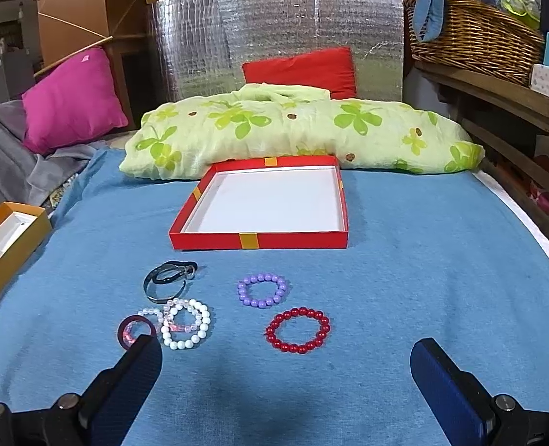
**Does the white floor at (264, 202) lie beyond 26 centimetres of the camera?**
Yep

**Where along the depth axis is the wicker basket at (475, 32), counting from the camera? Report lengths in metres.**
0.54 metres

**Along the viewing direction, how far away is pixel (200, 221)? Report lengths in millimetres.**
500 millimetres

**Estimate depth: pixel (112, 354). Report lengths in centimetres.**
30 centimetres

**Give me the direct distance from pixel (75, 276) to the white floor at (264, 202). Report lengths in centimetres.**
36 centimetres

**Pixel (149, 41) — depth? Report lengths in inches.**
40 inches

